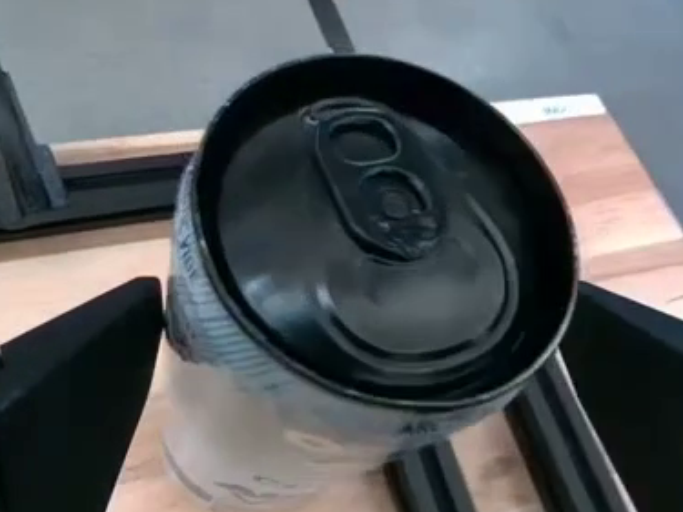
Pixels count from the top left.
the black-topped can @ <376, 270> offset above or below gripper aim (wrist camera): Up: 2.1 centimeters.
